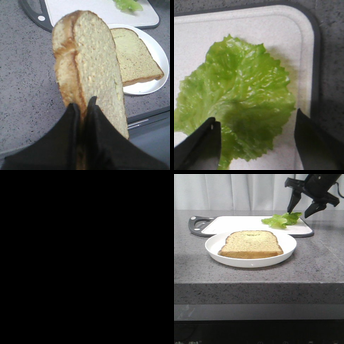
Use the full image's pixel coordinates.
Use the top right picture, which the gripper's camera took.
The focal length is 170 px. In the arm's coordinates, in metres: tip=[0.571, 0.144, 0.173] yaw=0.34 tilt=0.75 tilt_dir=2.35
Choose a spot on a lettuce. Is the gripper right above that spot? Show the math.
Lettuce: at (240, 92)
Going straight down, the gripper lands at: (266, 129)
Offset right in the picture ≈ -0.018 m
Offset up in the picture ≈ 0.029 m
Picture right, in the arm's axes = (cos(yaw), sin(yaw)) = (cos(0.34), sin(0.34)) = (0.943, 0.333)
Picture up, in the arm's axes = (-sin(yaw), cos(yaw)) = (-0.333, 0.943)
Move = offset right · picture right + offset up · picture up = -0.018 · (0.943, 0.333) + 0.029 · (-0.333, 0.943) = (-0.027, 0.021) m
New position = tip + move = (0.571, 0.144) + (-0.027, 0.021) = (0.544, 0.165) m
Distance to move = √((-0.027)² + 0.021²) = 0.034 m
Lined up (within 0.02 m)? 0.034 ≥ 0.02, so no
